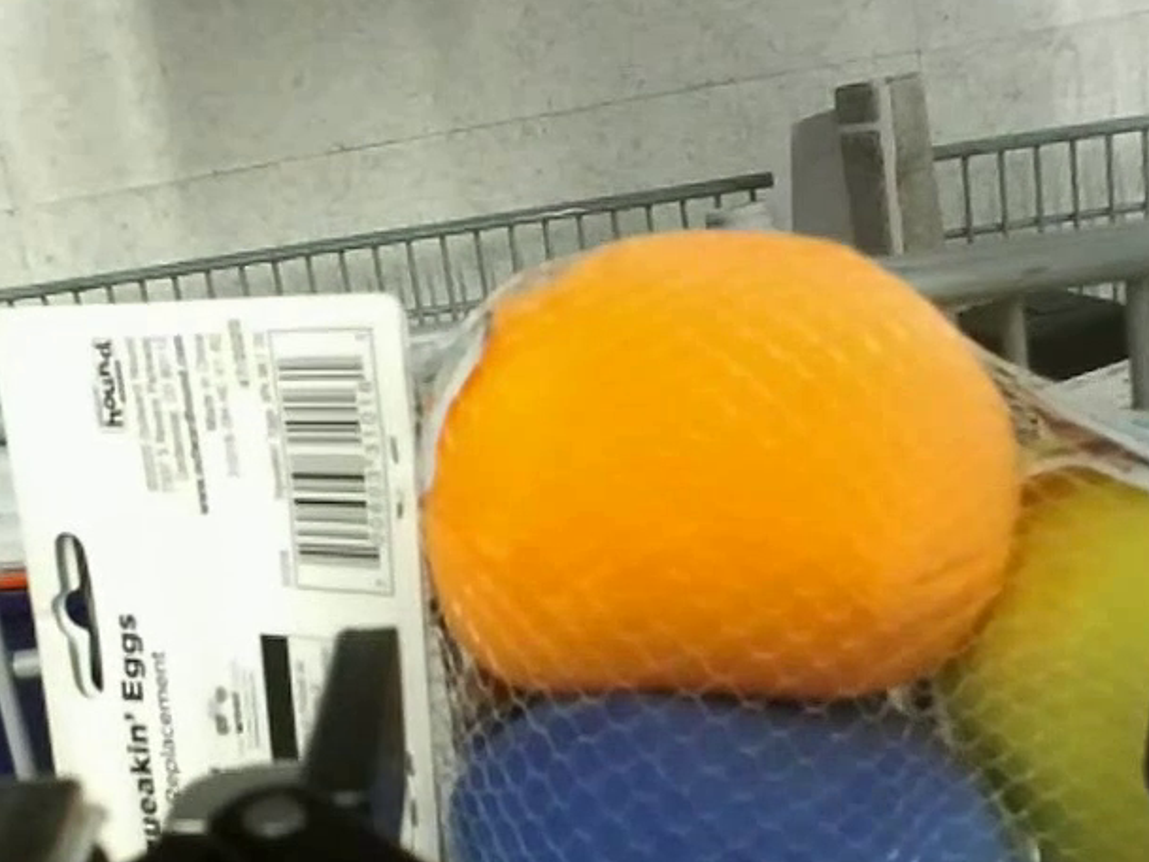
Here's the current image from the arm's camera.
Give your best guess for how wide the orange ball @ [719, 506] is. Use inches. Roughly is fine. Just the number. 3
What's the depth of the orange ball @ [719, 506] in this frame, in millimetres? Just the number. 165
